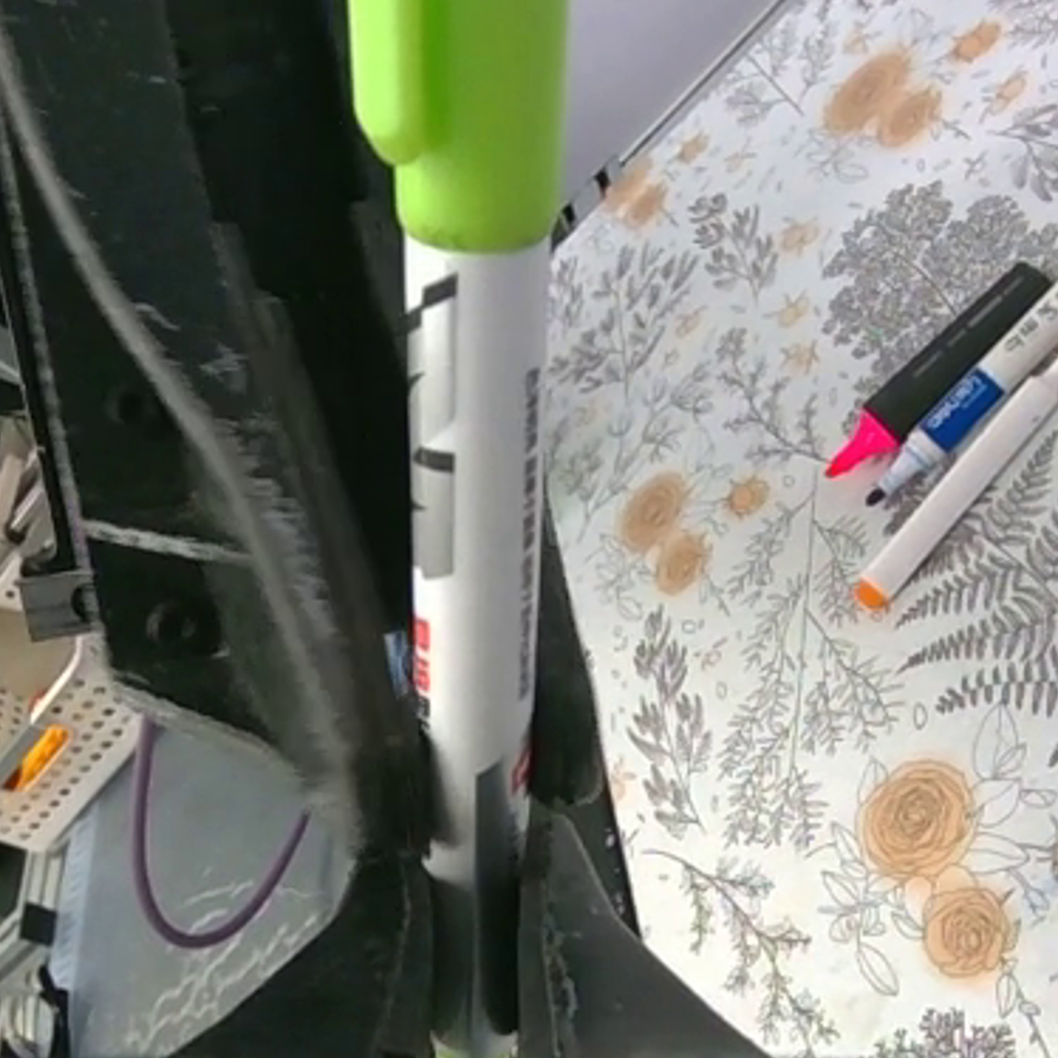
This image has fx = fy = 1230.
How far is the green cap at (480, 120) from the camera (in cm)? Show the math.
True size ≈ 1.4 cm
Endpoints: (360, 120), (564, 120)
Size in pixels = 564 − 360 = 204 px
Distance = focal length × true size ÷ size in pixels = 1230 × 1.4 ÷ 204 = 8.4 cm
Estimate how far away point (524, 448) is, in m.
0.094
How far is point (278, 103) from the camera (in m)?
0.148
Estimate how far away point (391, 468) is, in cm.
15.9
